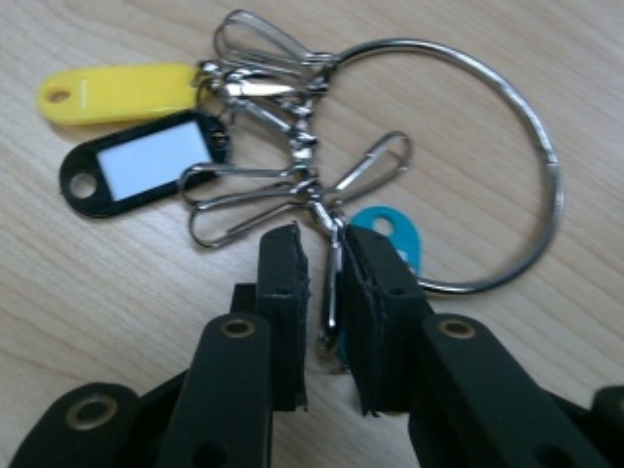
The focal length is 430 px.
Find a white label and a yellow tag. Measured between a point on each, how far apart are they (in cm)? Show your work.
White label: at (143, 166), depth: about 12.0 cm
Yellow tag: at (114, 92), depth: about 12.4 cm
Offset in the image plane: about 2.5 cm
Depth offset = 12.4 - 12.0 = 0.4 cm
Total distance = sqrt(offset in the image plane^2 + depth offset^2) = sqrt(2.5^2 + 0.4^2) = 2.5 cm
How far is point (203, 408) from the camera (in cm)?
5.3
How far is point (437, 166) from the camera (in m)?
0.135
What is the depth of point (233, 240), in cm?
12.0
